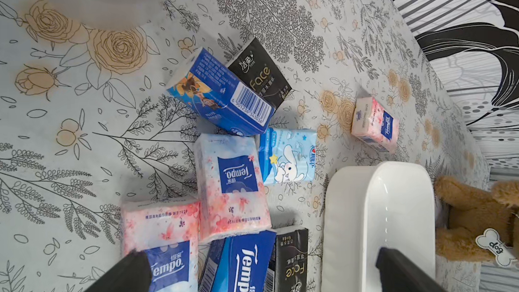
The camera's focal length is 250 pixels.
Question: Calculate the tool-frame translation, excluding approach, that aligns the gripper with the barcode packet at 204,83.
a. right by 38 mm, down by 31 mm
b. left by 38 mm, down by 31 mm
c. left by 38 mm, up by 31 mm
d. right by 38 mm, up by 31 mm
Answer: c

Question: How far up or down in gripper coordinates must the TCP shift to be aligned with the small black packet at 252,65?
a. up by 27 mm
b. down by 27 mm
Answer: a

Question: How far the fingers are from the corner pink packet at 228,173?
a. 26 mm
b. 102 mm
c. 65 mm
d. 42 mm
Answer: b

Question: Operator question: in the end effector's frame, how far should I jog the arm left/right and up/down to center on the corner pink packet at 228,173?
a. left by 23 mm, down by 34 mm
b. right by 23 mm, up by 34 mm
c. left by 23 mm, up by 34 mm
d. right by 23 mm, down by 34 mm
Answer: a

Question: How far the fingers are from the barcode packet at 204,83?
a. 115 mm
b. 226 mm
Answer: a

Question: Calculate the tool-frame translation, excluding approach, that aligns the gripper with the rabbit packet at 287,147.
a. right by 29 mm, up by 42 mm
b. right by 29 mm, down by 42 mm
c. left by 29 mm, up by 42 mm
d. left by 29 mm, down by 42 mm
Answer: b

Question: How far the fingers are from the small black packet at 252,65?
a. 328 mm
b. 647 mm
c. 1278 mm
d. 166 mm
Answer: d

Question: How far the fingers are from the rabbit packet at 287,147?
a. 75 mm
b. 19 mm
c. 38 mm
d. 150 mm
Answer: d

